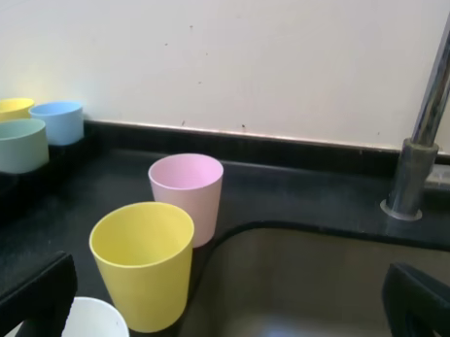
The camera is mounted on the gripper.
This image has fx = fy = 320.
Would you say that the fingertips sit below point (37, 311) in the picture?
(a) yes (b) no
(b)

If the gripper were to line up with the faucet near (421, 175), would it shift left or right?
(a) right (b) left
(a)

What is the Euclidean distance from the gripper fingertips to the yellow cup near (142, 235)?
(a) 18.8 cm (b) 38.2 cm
(a)

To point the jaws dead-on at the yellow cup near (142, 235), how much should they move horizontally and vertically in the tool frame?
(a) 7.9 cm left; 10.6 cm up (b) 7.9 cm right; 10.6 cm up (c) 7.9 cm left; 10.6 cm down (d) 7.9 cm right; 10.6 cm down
(c)

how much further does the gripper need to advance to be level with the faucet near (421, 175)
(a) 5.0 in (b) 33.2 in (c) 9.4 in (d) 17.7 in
(c)

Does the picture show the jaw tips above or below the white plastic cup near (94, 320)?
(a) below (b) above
(b)

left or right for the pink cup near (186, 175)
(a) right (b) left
(b)

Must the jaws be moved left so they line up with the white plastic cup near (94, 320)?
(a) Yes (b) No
(a)

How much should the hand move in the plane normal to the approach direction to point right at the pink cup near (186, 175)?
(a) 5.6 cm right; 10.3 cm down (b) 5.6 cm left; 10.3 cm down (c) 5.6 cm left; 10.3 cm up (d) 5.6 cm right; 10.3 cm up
(b)

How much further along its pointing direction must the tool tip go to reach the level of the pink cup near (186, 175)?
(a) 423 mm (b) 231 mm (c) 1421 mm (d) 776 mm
(b)

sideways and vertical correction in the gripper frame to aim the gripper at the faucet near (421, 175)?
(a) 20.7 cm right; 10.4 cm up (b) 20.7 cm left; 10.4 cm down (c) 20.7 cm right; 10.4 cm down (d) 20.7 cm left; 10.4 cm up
(c)

